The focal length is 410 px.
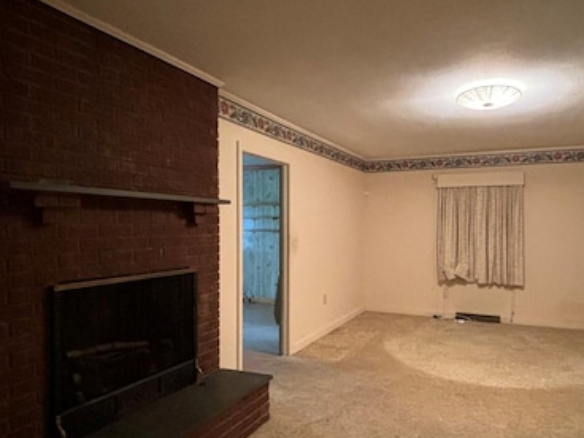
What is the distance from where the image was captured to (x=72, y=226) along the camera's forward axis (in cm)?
211

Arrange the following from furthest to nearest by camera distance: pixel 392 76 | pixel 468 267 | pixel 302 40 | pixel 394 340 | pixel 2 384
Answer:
pixel 468 267 > pixel 394 340 > pixel 392 76 > pixel 302 40 > pixel 2 384

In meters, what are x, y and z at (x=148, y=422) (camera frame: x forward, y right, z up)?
(2.20, -0.72, -1.06)

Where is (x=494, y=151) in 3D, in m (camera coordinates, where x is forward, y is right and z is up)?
(5.09, 2.67, 0.88)

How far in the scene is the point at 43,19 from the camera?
2029 mm

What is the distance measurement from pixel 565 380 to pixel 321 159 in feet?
10.7

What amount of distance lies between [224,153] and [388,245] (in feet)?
11.1

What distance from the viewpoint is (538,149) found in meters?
4.87

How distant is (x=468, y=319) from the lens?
522cm

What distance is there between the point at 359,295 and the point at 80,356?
426 cm

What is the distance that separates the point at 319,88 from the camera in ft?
9.77

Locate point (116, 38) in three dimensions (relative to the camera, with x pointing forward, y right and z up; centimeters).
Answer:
(235, -89, 93)

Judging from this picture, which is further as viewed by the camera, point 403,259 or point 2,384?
point 403,259

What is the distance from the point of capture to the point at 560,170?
4762mm

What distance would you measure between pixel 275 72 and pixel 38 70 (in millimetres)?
1271

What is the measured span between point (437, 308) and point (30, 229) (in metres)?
4.90

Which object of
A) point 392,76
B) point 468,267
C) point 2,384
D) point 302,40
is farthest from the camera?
point 468,267

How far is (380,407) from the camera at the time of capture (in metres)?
2.83

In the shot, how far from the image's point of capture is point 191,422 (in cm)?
219

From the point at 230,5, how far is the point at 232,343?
2.32m

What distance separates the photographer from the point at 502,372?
3338 mm

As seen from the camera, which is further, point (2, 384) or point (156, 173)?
point (156, 173)

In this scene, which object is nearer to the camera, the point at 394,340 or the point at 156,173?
the point at 156,173
